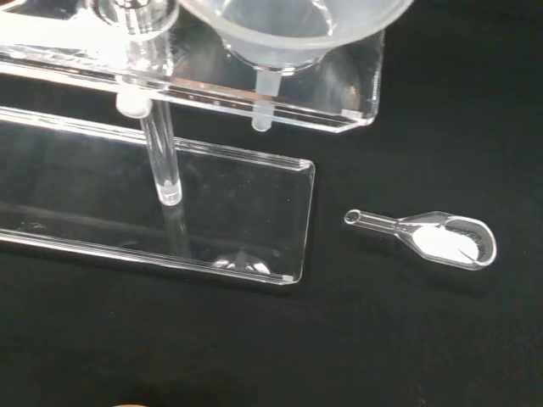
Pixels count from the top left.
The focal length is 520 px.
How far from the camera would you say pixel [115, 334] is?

32.9 cm.

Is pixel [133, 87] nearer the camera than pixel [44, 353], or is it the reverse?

Pixel [133, 87].

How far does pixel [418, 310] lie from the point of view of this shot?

35.6 cm.

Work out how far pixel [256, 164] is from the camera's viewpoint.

38.9 cm.

